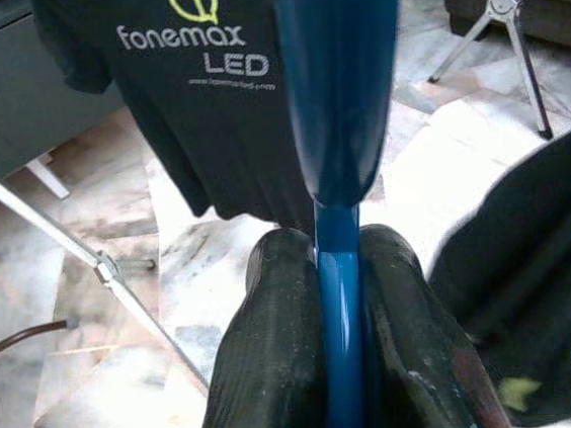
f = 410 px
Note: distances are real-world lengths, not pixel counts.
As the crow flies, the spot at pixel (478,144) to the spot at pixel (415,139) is 175 mm.
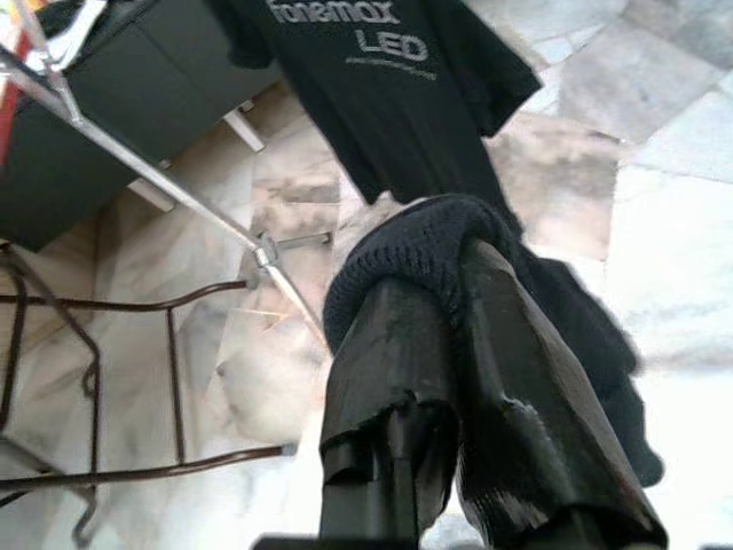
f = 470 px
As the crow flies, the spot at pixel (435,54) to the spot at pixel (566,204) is 590 mm.
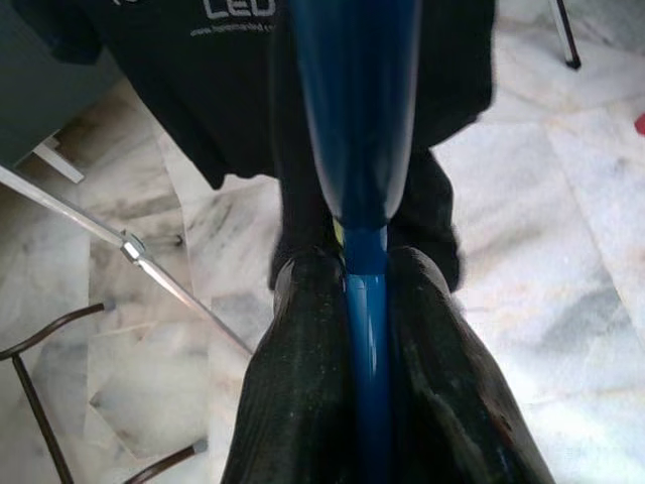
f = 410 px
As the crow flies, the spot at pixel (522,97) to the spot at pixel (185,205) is 970 mm.
